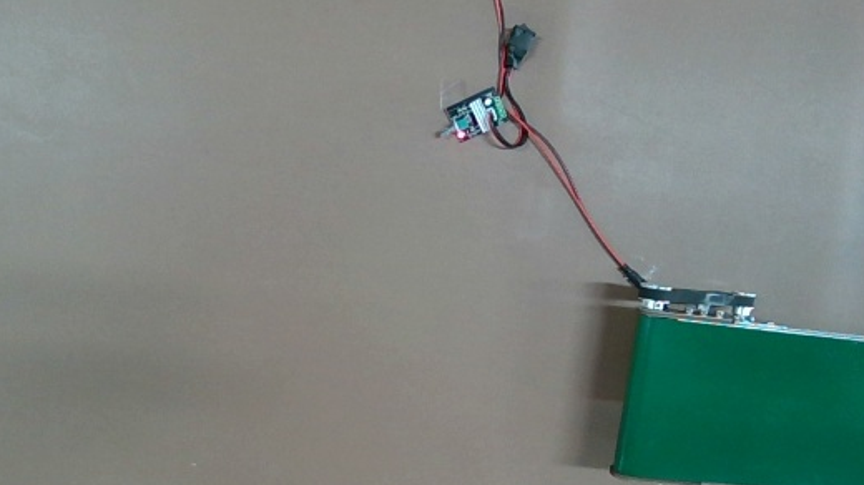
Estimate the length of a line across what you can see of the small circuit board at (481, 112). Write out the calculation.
Physical size: about 5.8 cm
Endpoints: (445, 129), (502, 103)
Apparent size = sqrt((502 - 445)^2 + (129 - 103)^2) = 63 px
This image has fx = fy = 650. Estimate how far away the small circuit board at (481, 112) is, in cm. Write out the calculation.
Distance from the camera = focal length * physical size / apparent size = 650 * 5.8 / 63 = 59.8 cm
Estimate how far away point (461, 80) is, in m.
0.603
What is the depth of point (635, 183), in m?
0.622
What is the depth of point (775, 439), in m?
0.585
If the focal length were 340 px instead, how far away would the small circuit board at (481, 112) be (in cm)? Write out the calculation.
Distance from the camera = focal length * physical size / apparent size = 340 * 5.8 / 63 = 31.3 cm
